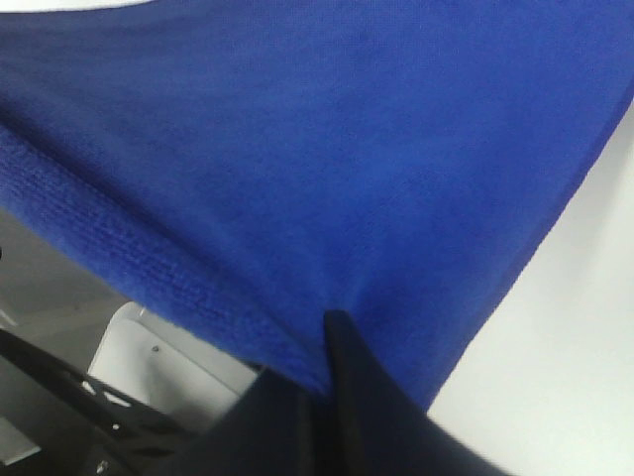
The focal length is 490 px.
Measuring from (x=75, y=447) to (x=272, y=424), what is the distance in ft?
1.856

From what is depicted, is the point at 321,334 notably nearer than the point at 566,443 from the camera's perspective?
Yes

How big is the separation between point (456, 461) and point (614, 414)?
34.2 cm

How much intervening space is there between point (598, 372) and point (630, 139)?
6.20 inches

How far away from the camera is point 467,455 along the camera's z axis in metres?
0.065

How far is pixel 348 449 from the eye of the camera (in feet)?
0.219

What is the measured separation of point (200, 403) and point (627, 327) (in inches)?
19.55

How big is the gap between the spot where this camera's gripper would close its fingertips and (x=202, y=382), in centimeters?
56.6

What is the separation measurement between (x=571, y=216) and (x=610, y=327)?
0.078 metres

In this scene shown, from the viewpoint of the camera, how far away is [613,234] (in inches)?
13.19

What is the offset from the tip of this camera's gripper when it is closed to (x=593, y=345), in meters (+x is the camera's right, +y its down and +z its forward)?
(0.187, 0.053, 0.219)

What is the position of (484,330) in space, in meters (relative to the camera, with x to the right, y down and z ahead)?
(0.122, 0.080, 0.363)

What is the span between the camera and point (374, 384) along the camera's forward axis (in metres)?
0.085

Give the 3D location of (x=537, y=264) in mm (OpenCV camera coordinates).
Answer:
(155, 30, 351)

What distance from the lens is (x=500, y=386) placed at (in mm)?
360

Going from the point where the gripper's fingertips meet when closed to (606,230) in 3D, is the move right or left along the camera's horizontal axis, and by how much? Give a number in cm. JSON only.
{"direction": "right", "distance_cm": 19.4}

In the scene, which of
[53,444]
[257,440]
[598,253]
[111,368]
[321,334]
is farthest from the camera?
[111,368]

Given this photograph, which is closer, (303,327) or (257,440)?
(257,440)

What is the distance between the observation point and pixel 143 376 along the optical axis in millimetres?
671

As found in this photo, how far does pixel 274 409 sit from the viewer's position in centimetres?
7.7

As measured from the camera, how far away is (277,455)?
0.210 ft

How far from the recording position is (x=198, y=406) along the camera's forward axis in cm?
64.0

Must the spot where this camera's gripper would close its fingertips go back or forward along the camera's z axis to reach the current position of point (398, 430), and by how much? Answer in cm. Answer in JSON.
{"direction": "back", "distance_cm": 5.0}

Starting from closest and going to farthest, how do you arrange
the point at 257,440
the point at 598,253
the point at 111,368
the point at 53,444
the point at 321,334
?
the point at 257,440 < the point at 321,334 < the point at 598,253 < the point at 53,444 < the point at 111,368

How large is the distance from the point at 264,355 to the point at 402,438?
0.097ft

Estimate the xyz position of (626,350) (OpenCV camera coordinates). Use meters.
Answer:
(0.206, 0.086, 0.333)

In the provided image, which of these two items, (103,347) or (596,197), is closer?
(596,197)
